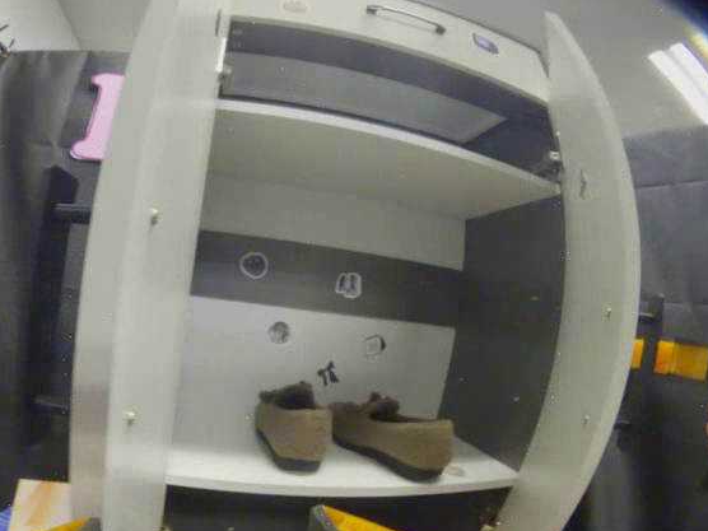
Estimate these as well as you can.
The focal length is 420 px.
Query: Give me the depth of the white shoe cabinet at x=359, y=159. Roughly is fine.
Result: Approximately 58 cm
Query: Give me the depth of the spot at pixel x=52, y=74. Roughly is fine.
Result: Approximately 95 cm
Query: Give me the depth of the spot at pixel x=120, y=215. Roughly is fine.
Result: Approximately 12 cm
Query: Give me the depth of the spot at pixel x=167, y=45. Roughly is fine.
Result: Approximately 14 cm
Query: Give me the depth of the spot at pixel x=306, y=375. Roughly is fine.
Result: Approximately 70 cm
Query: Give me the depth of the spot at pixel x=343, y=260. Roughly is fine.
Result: Approximately 74 cm
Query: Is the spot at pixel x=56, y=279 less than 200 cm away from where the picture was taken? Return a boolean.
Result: True
